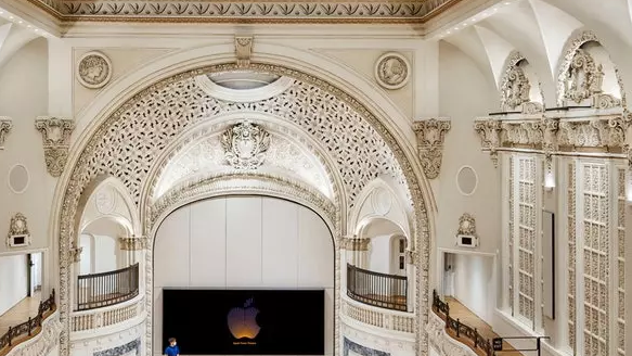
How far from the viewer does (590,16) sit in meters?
9.79

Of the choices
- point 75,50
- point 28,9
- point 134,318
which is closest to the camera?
point 28,9

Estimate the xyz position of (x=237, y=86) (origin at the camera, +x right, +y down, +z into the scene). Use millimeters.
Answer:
(-1866, -2140, 18063)

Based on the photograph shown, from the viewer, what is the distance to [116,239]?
18739mm

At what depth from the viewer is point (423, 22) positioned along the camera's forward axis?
14.3 meters

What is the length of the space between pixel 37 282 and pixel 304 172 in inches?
290

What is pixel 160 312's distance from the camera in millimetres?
19990

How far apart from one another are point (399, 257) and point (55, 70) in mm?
9756

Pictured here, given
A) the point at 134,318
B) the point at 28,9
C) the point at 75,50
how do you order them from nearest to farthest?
the point at 28,9
the point at 75,50
the point at 134,318

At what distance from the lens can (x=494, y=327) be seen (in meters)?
15.0

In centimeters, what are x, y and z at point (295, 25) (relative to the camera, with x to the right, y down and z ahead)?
(-41, -276, 1416)

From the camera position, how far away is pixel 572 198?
11.7 metres

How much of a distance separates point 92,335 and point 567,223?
977cm

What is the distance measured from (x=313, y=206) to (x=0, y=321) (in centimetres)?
855

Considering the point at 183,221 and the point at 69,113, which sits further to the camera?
the point at 183,221

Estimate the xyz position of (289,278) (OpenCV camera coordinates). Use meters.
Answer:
(-0.73, 2.69, 20.48)

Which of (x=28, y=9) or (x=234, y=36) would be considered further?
(x=234, y=36)

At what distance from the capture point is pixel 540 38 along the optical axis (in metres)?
11.6

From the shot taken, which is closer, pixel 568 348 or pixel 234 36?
pixel 568 348

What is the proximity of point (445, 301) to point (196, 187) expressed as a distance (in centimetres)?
774

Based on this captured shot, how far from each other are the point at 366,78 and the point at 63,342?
7858 mm

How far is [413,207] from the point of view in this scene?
15.2 meters

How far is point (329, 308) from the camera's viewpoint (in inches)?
806
